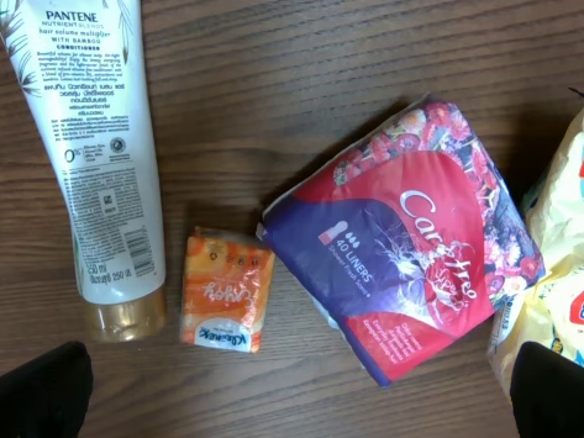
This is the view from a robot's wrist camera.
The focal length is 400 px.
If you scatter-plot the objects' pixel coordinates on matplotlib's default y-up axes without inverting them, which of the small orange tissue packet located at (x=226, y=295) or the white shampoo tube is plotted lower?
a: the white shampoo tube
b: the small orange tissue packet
a
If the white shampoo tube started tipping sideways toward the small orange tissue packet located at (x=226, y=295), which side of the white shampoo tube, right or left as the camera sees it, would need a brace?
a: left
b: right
b
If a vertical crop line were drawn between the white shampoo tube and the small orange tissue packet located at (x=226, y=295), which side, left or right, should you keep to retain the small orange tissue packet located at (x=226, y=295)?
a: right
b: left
a
